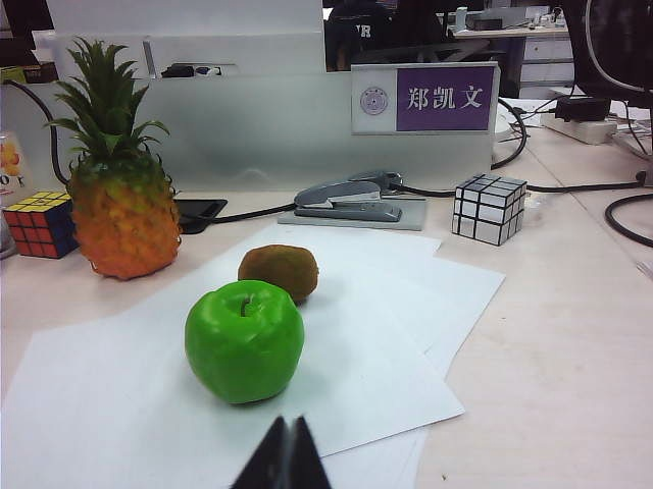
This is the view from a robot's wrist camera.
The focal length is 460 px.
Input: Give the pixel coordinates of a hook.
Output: This image doesn't seem to have a hook in it.
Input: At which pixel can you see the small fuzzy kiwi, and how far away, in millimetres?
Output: <279, 272>, 391 mm
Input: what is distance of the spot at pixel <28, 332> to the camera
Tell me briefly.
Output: Measured from the camera, the spot at pixel <28, 332> is 406 mm away.
